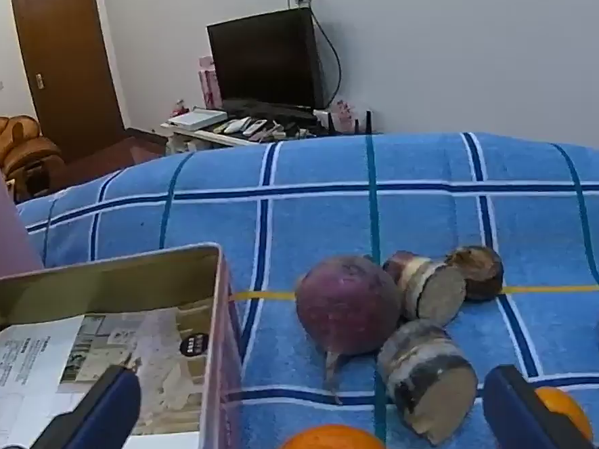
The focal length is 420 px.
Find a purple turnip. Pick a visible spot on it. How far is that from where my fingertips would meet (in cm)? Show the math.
Where the fingertips would meet: pixel (310, 359), depth ≈ 13.1 cm
Purple turnip: pixel (346, 300), depth ≈ 19.3 cm
Forward = object depth - fingertip depth = 19.3 - 13.1 = 6.2 cm
Right of the fingertips ≈ 1.7 cm
Down from the fingertips ≈ -1.2 cm
Total distance = √(forward² + right² + down²) = √(6.2² + 1.7² + (-1.2)²) = 6.5 cm
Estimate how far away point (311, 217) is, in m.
0.293
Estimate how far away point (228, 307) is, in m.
0.221
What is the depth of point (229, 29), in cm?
184.4
